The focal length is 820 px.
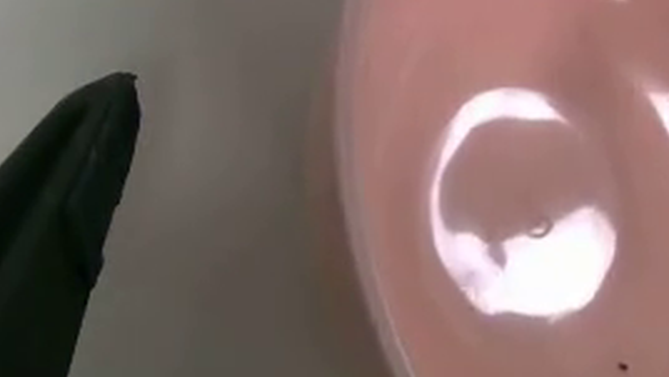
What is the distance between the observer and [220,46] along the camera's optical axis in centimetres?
18.4

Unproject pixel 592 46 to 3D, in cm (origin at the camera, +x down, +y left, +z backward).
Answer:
(-3.4, -6.2, -19.2)

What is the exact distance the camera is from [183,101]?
17.8 cm

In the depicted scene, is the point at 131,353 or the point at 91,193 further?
the point at 131,353

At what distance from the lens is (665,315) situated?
0.195 m

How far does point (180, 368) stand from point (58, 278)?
67 mm

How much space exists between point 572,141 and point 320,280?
72 millimetres

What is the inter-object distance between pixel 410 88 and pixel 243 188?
0.042m

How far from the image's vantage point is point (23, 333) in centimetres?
9.3

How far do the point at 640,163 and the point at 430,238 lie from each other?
60 millimetres

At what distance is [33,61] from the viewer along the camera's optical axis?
170 millimetres

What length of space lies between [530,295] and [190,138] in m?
0.084

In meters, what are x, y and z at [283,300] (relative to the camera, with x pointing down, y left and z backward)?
(0.023, 0.011, -0.176)

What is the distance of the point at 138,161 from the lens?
172mm

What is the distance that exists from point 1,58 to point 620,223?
145mm

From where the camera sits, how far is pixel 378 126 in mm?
172

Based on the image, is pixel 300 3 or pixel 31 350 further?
pixel 300 3

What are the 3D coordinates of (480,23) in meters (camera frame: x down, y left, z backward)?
(-0.037, -0.033, -0.181)

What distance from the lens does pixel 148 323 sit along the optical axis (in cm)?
16.6

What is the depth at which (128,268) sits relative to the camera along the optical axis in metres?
0.167

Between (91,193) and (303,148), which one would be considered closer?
(91,193)
